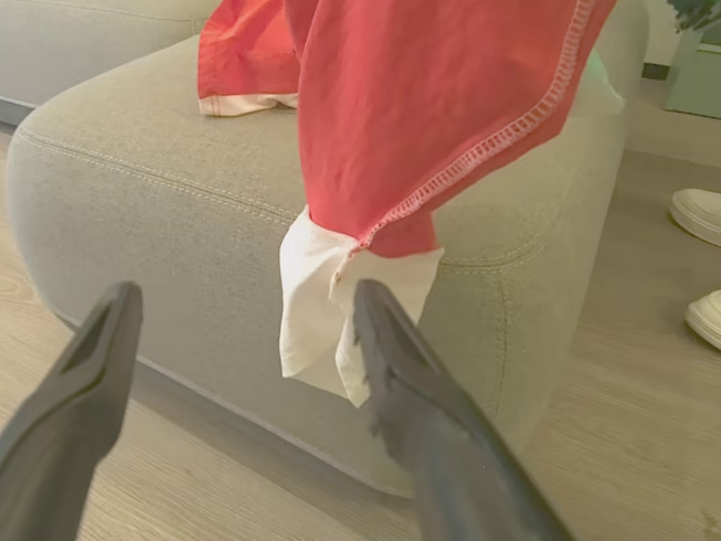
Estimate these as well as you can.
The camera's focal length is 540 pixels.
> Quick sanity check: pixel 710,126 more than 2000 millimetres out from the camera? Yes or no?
no
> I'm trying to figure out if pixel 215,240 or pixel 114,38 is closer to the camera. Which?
pixel 215,240
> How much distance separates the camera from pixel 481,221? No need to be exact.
approximately 392 millimetres
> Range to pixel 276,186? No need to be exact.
approximately 404 millimetres
